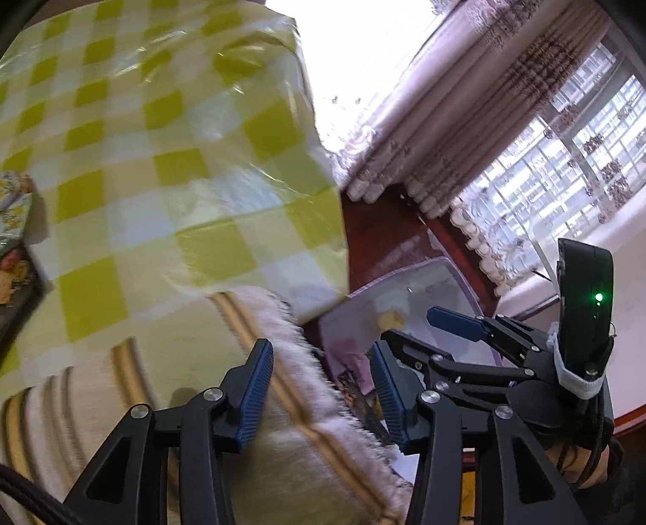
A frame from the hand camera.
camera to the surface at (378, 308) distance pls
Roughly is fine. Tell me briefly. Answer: The surface at (378, 308) sits 0.42 metres from the camera.
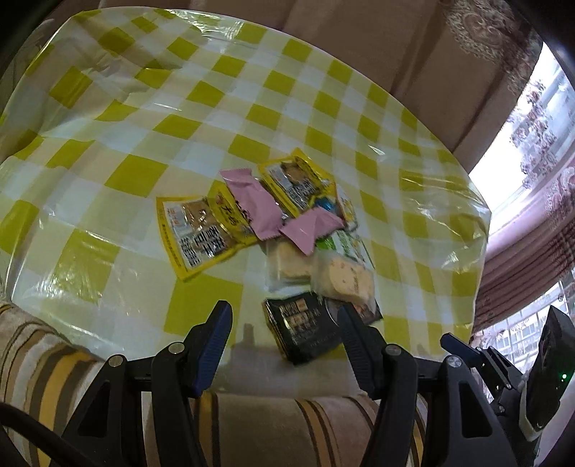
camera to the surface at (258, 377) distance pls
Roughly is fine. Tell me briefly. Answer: The surface at (258, 377) sits 0.15 metres from the camera.
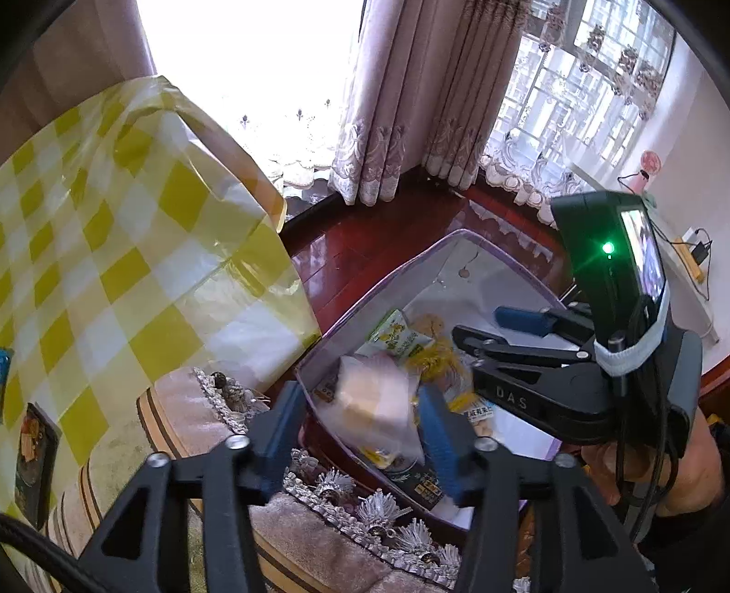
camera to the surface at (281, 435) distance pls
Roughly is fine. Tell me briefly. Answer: The surface at (281, 435) sits 0.08 metres from the camera.
